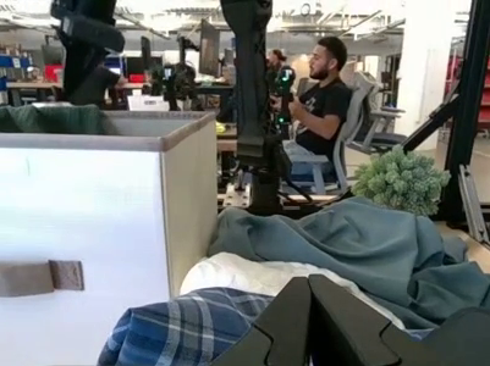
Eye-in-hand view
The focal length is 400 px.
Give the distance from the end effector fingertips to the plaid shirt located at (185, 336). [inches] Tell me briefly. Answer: Roughly 4 in.
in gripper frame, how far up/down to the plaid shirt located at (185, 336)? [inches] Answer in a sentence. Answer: The gripper should go 2 in down.
